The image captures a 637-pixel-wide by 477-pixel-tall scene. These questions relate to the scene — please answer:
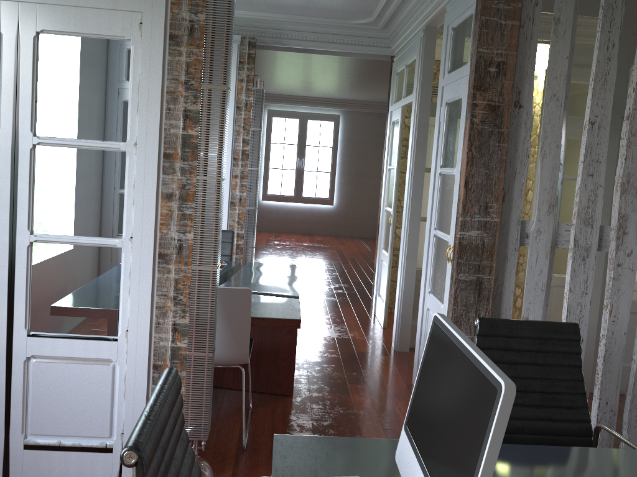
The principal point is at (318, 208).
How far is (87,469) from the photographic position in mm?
2538

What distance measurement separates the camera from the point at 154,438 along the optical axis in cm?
114

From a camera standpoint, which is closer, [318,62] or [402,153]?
[402,153]

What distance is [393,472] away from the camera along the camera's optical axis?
155 cm

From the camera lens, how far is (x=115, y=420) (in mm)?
2535

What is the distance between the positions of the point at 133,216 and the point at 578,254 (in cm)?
201

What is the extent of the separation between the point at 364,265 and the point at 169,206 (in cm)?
666

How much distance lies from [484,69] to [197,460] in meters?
2.08

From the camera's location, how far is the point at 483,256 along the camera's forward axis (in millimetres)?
2438

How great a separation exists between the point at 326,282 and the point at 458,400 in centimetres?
628

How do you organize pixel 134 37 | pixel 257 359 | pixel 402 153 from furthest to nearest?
pixel 402 153, pixel 257 359, pixel 134 37

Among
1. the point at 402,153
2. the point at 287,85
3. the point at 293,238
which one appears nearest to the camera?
the point at 402,153

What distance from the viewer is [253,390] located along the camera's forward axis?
3.76 m

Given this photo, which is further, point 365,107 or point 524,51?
point 365,107

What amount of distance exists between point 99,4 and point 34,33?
0.31 metres

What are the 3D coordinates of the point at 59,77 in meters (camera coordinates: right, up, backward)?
(-1.13, 0.57, -2.40)

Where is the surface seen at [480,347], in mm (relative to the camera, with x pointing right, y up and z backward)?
(635, -548, -2157)

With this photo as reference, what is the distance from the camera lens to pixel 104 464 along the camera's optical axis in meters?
2.54

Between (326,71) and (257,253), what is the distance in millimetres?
3198

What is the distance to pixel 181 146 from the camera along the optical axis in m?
2.42

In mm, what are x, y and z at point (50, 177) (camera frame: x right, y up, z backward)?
(-1186, 132, -2434)

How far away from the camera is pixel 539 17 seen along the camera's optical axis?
7.88ft

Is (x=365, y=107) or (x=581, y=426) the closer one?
(x=581, y=426)
